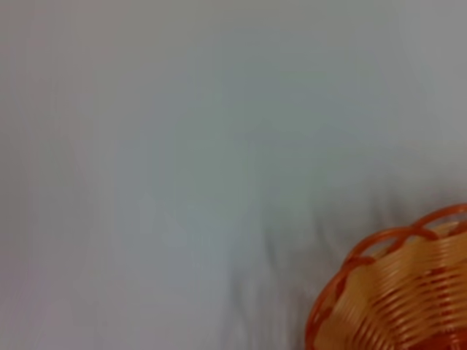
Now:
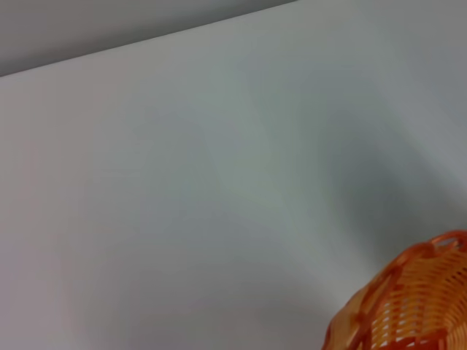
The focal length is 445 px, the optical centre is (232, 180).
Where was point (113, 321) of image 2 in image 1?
[365, 145]
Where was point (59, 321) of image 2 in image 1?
[286, 127]
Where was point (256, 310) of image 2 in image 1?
out of view
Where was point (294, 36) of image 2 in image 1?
out of view
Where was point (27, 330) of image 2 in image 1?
[239, 128]
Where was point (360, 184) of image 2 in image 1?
out of view
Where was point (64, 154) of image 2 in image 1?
out of view
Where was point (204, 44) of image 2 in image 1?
out of view
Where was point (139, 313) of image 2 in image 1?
[407, 143]
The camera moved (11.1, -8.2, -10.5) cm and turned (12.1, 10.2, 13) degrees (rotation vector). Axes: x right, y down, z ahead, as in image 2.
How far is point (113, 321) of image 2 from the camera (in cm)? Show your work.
Match in image 1: (365, 145)
Lens distortion: small
Corrected for the turn = (365, 145) rotated by (-12.1, -10.2, -13) degrees = (282, 219)
Disparity in x = 282 - 113 = 169 px
Pixels from centre = 282 - 232 = 50 px
Depth = (focal length * move right - pixels from centre * move ahead) / disparity = (445 * 11.1 - 50 * (-10.5)) / 169 = (4939.5 - (-525)) / 169 = 5464.5 / 169 = 32.3 cm
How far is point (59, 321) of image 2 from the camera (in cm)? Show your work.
Match in image 1: (286, 127)
Lens distortion: small
Corrected for the turn = (286, 127) rotated by (-12.1, -10.2, -13) degrees = (204, 219)
Disparity in x = 204 - 59 = 145 px
Pixels from centre = 204 - 232 = -28 px
Depth = (focal length * move right - pixels from centre * move ahead) / disparity = (445 * 11.1 - (-28) * (-10.5)) / 145 = (4939.5 - 294) / 145 = 4645.5 / 145 = 32.0 cm
